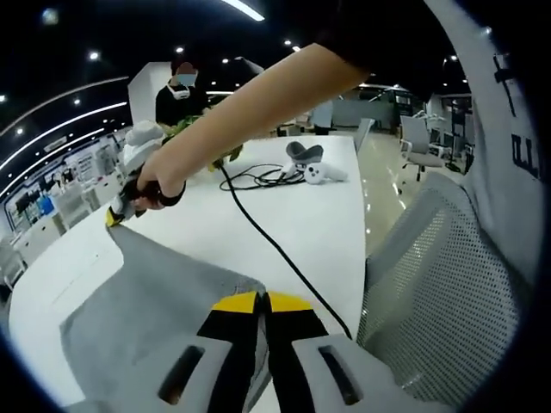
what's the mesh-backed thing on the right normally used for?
sitting on
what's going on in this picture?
a gripper with yellow tips is at a white table with a grey cloth on it, while someone's arm reaches across holding another gripper in an office.
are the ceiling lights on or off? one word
on
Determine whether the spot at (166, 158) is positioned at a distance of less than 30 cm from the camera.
Yep.
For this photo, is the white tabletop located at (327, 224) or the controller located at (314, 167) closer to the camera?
The white tabletop.
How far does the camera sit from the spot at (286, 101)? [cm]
15.0 cm.
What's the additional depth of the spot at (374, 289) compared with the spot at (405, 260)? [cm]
3.1 cm.
